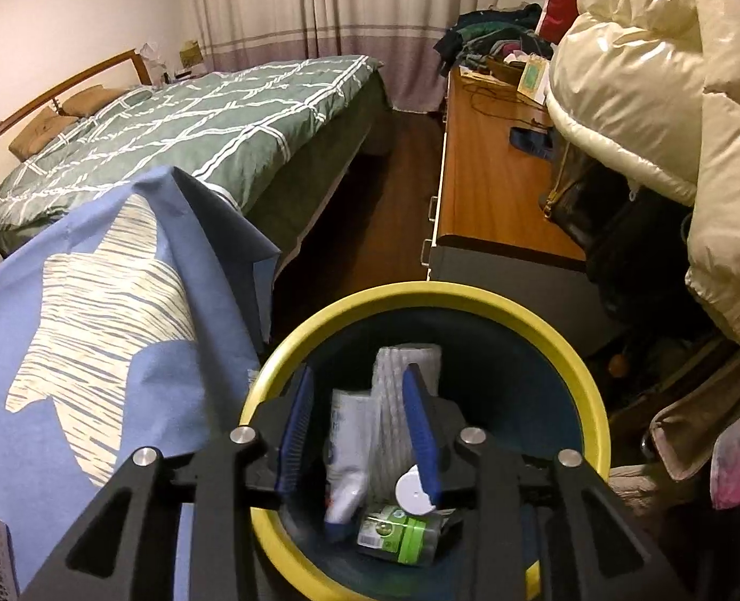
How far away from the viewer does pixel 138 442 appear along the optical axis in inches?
4.68

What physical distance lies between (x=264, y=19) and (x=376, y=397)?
315.3 cm

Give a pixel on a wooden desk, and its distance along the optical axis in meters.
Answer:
[487, 173], 0.603 meters

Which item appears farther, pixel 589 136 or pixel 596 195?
pixel 596 195

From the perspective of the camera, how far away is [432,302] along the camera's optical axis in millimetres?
242

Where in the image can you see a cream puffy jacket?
(680,104)

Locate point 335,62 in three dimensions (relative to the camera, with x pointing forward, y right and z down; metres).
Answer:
(1.460, -0.180, -1.318)

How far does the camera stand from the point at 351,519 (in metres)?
0.225

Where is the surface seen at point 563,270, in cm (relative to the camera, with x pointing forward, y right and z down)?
(45.5, 30.9, -4.5)

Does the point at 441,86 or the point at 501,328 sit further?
the point at 441,86

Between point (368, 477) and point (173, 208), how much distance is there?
28.1 cm

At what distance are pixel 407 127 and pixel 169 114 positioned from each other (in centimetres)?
174.8

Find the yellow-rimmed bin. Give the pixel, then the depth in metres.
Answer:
(561,349), 0.203 metres

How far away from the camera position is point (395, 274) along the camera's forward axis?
1.318 m

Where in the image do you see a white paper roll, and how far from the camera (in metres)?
[391, 397], 0.240 metres

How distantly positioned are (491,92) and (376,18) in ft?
5.329

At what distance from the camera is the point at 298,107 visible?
0.912 m

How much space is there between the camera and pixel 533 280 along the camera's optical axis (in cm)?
48.3

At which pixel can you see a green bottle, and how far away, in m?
(401,533), 0.217 m

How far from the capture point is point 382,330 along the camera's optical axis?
0.816 ft

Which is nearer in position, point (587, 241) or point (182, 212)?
point (182, 212)

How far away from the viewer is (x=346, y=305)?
0.752 feet
